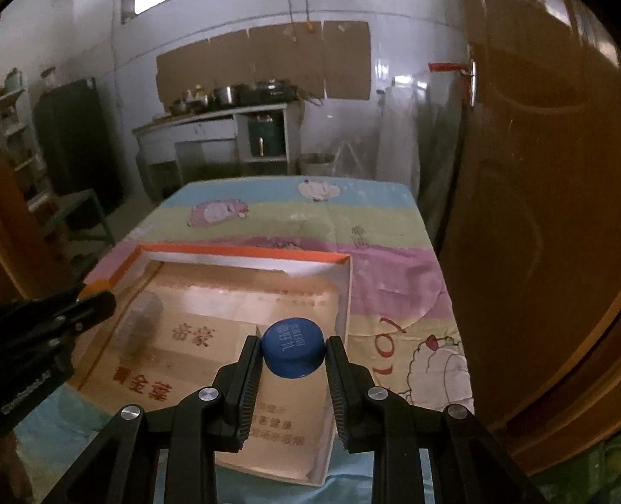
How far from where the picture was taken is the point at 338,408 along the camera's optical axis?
0.249ft

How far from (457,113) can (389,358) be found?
1125mm

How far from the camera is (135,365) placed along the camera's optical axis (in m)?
0.206

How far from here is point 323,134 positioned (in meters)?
1.879

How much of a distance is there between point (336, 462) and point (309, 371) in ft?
0.349

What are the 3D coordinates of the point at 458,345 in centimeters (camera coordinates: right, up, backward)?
(15.1, -9.0, -22.5)

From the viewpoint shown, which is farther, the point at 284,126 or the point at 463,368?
the point at 284,126

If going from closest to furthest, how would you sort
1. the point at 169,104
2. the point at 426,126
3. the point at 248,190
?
the point at 248,190, the point at 426,126, the point at 169,104

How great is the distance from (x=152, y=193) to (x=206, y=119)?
3.000ft

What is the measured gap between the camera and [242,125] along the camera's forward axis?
1.530 m

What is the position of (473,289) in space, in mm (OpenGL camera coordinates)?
(506, -103, -701)

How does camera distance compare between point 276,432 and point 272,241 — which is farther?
point 272,241

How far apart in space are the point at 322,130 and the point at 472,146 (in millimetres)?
1315

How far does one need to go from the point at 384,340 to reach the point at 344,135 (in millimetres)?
1906

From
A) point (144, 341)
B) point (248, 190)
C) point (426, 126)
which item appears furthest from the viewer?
point (426, 126)

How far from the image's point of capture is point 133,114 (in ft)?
6.273

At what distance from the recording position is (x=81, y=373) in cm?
18.7

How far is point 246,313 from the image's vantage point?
262mm

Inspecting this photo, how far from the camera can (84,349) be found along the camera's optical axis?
212mm

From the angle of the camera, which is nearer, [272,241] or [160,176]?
[272,241]

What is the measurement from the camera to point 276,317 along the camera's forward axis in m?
0.256

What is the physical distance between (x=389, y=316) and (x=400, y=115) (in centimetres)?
119.7

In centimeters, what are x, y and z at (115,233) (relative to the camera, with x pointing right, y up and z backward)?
(-159.4, 19.4, -174.4)
